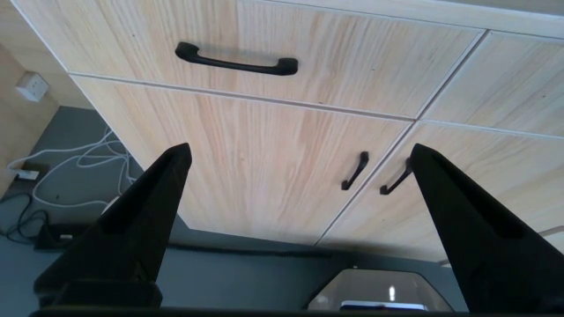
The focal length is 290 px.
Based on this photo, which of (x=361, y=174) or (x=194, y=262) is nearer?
(x=361, y=174)

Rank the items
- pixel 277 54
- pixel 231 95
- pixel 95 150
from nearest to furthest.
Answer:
pixel 277 54
pixel 231 95
pixel 95 150

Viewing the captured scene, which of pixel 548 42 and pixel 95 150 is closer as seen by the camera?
pixel 548 42

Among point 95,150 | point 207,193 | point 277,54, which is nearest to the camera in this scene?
point 277,54

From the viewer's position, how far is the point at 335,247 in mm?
1042

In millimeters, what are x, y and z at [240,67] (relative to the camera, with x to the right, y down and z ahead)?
(-45, -96, 302)

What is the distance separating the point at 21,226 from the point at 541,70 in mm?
1405

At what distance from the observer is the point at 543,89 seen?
307 mm

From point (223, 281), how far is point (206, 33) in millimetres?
895

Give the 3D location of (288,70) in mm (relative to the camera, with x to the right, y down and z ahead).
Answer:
(6, -93, 303)

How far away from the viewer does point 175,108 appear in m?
0.408

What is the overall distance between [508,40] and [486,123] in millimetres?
132

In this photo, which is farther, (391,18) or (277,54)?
(277,54)

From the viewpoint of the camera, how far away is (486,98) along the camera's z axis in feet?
1.064

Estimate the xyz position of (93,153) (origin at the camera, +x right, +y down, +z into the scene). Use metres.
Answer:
(-0.740, -0.024, 1.134)

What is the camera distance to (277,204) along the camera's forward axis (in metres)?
0.694

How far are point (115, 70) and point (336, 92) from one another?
10.50 inches

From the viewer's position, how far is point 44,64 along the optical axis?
1044mm

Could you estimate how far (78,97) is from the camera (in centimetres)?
117.3

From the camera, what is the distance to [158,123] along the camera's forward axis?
1.461ft

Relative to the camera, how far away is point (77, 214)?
1034 mm

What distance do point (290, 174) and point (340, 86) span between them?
0.809ft

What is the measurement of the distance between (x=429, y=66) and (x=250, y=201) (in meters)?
0.498
